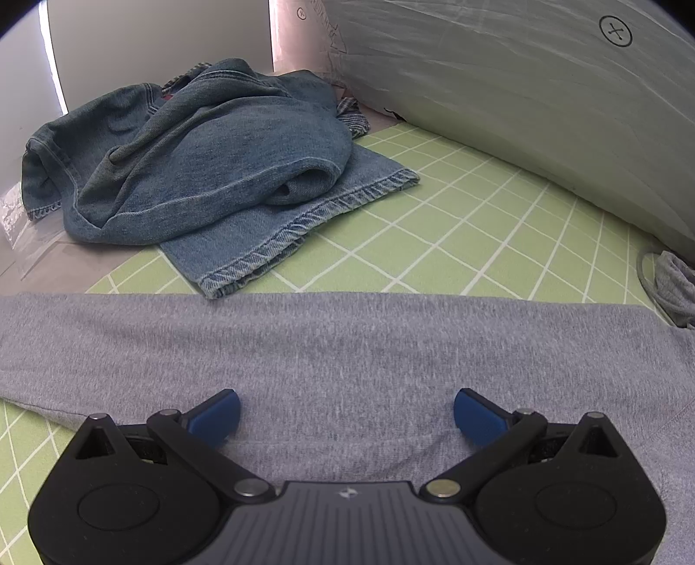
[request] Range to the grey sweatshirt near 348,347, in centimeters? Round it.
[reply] Approximately 17 cm.
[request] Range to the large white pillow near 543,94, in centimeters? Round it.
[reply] Approximately 24 cm.
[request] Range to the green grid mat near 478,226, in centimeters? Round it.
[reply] Approximately 26 cm.
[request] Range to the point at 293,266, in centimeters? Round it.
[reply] Approximately 22 cm.
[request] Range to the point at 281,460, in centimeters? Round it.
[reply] Approximately 13 cm.
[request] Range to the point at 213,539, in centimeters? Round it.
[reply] Approximately 4 cm.
